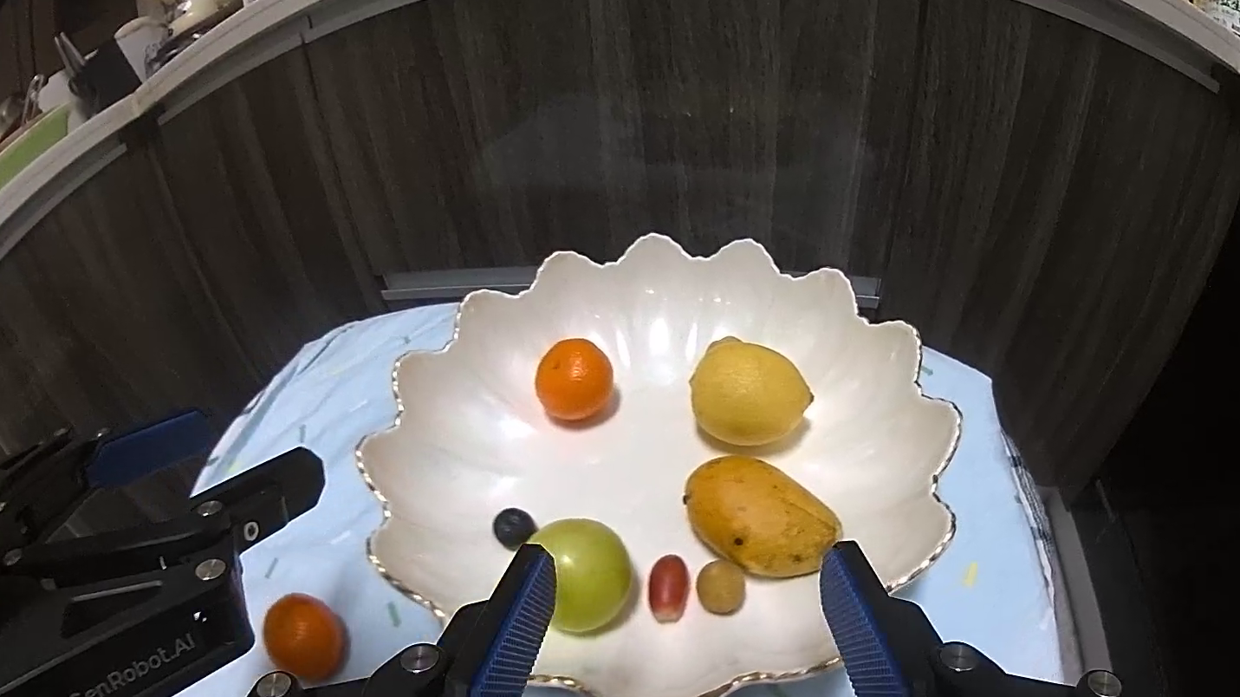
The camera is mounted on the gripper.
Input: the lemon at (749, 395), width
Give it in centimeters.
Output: About 5.9 cm.
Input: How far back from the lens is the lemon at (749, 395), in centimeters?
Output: About 26.4 cm.
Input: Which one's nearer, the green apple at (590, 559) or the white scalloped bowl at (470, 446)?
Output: The green apple.
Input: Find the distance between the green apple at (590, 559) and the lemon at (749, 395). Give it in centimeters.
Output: About 11.3 cm.
